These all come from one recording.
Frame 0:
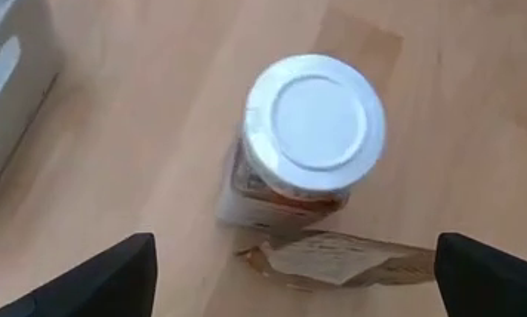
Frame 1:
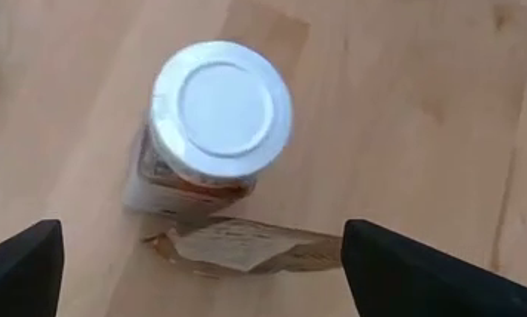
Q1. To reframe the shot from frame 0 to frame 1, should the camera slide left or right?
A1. right

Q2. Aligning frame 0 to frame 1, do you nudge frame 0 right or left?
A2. left

